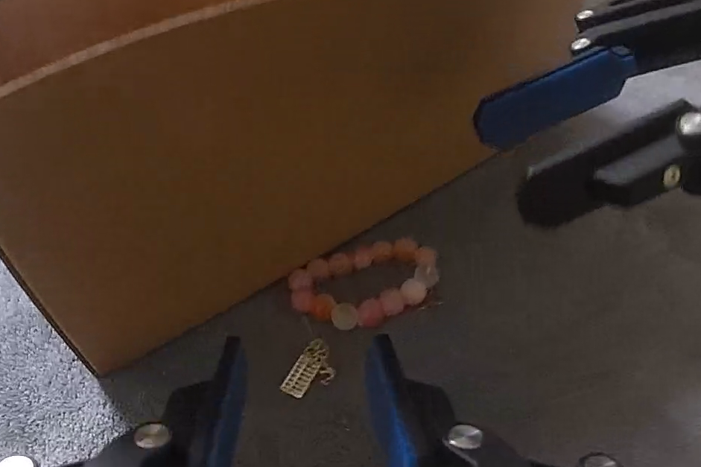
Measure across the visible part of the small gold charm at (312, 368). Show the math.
Real span ≈ 2.1 cm
Opposite edges: (286, 395), (329, 352)
Span in pixels = √((329 - 286)² + (395 - 352)²) = 61 px
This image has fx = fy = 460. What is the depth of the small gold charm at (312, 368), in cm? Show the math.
Depth = focal length × real span / span in pixels = 460 × 2.1 / 61 = 15.8 cm
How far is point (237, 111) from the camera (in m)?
0.12
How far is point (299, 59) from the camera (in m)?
0.12
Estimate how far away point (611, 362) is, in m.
0.14
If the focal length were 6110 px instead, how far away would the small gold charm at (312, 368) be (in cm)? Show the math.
Depth = focal length × real span / span in pixels = 6110 × 2.1 / 61 = 210.3 cm
